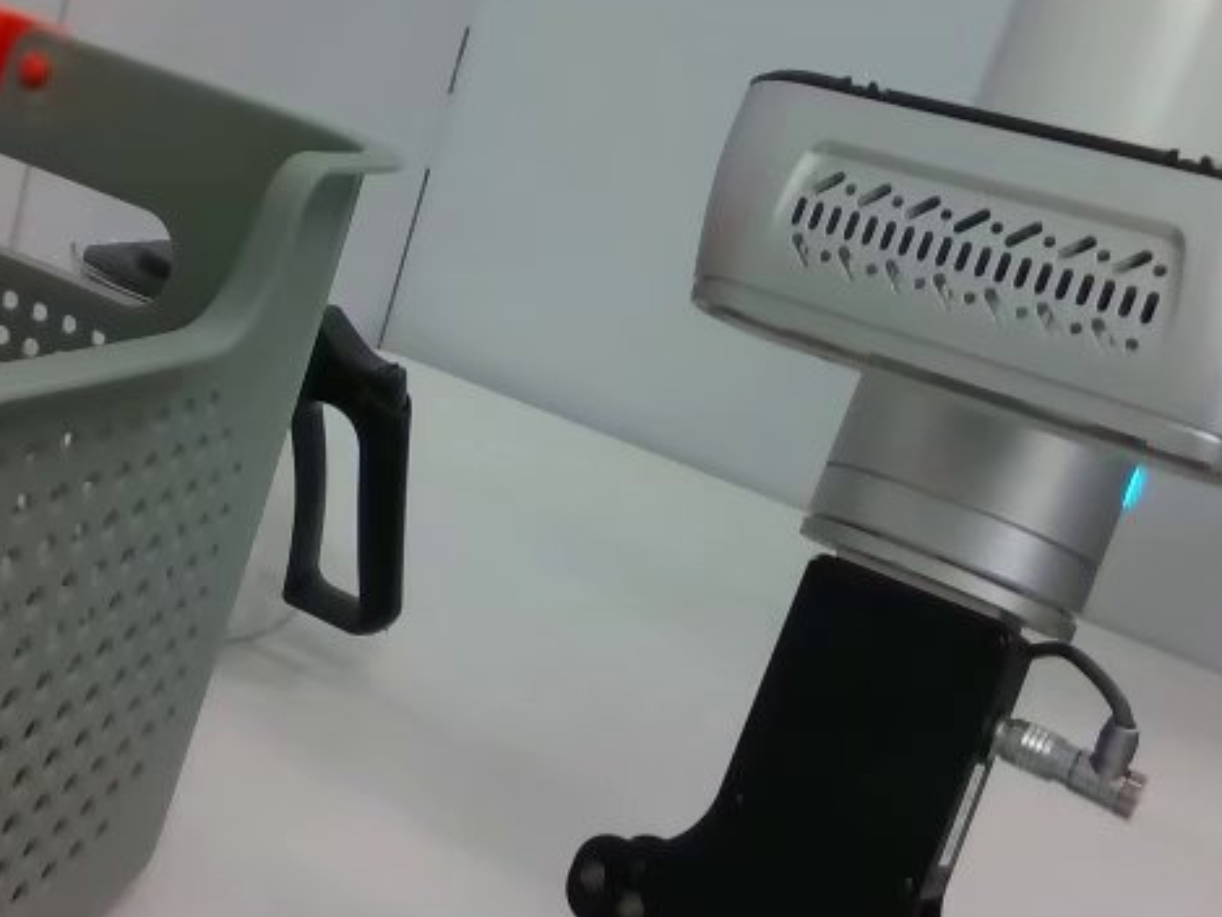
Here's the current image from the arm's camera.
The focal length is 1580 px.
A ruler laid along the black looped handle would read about 3.9 inches.
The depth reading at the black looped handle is 19.9 inches.
